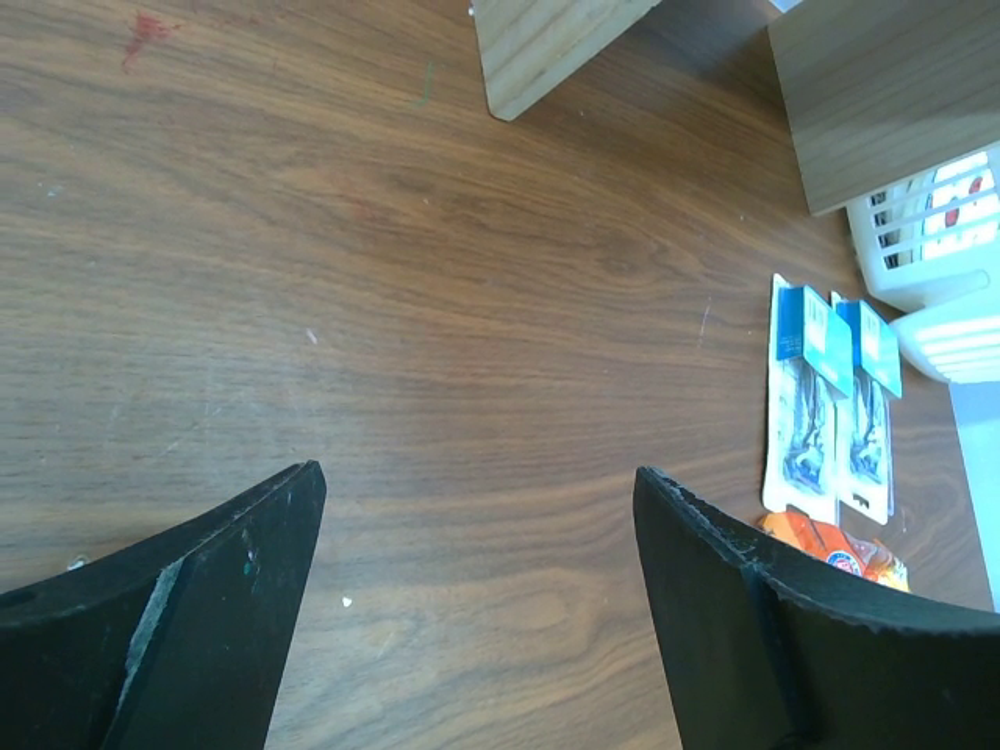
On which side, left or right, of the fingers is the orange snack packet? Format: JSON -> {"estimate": "right"}
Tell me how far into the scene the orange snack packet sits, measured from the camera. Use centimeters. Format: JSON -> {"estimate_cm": 41.3}
